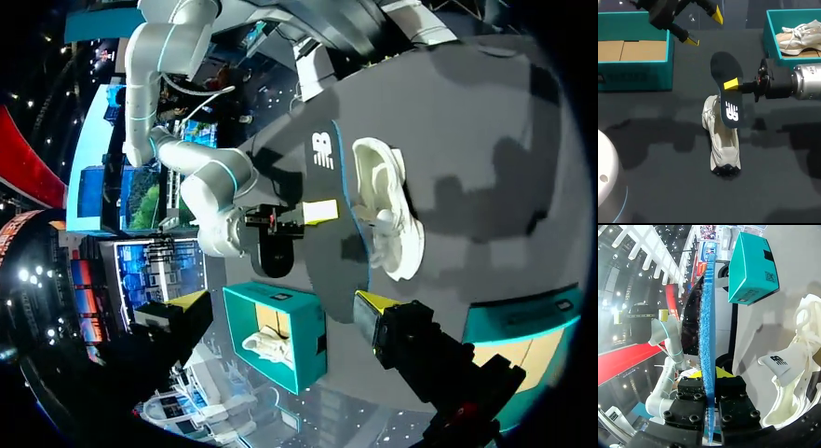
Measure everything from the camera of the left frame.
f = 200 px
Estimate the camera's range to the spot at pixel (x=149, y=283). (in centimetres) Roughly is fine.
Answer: 406 centimetres.
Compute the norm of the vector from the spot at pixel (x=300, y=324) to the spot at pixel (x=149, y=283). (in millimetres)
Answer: 5386 millimetres.
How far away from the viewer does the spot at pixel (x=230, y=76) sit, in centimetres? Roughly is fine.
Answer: 270 centimetres.
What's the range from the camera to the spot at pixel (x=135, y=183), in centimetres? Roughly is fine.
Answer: 175 centimetres.
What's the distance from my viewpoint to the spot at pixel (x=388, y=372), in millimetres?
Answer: 367 millimetres.
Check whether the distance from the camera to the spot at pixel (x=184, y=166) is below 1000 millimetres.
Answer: Yep.
